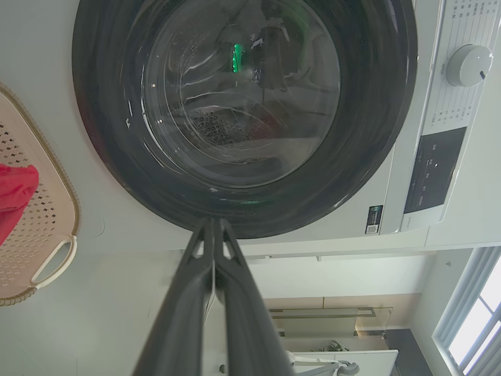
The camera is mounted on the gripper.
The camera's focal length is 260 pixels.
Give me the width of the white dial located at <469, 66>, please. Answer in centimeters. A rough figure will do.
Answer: Maybe 6 centimeters.
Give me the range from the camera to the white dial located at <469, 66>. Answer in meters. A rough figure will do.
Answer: Approximately 0.31 meters.
